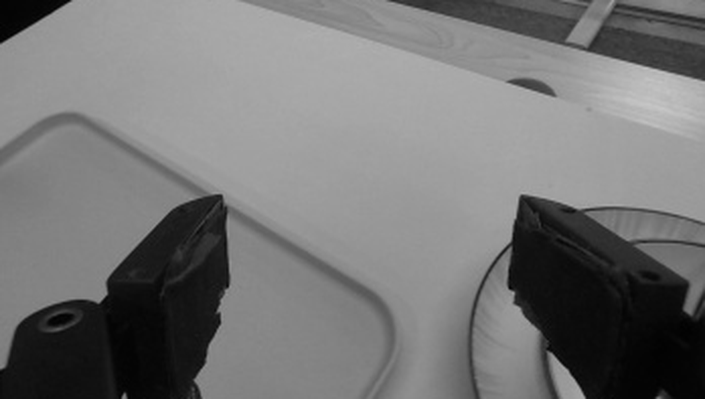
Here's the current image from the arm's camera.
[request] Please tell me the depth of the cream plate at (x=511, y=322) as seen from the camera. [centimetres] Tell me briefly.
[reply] Depth: 24.5 centimetres.
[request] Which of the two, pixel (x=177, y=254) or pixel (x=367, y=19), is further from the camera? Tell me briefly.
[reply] Pixel (x=367, y=19), it's more distant.
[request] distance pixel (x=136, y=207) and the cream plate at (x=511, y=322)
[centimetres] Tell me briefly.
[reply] Roughly 27.4 centimetres.
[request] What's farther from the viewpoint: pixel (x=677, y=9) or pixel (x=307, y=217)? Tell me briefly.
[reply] Pixel (x=677, y=9) is deeper.
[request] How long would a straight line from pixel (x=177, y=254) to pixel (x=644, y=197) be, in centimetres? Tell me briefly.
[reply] I get 31.8 centimetres.
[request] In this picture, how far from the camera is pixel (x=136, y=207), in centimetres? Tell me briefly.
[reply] 32.9 centimetres or so.
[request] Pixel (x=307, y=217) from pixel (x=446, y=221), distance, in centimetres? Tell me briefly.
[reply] It's about 9.7 centimetres.
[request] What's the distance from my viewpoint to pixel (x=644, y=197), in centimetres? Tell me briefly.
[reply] Its depth is about 30.0 centimetres.
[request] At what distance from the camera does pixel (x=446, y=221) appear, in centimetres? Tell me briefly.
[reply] Maybe 30.2 centimetres.
